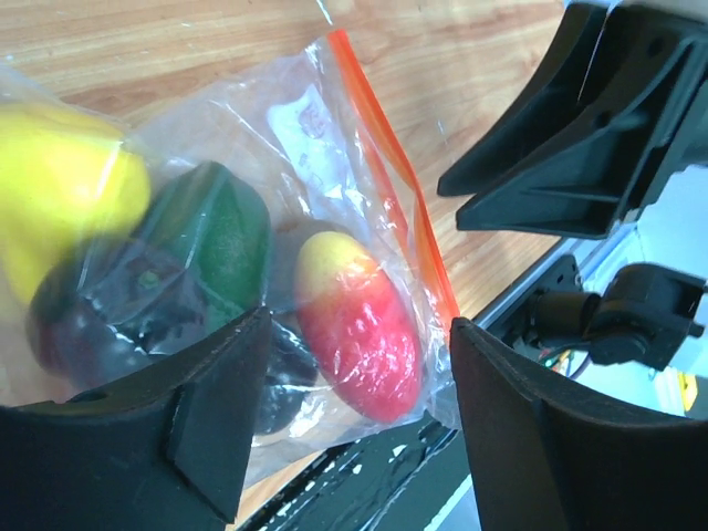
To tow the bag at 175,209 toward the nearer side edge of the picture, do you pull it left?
yes

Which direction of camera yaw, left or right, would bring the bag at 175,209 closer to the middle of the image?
left

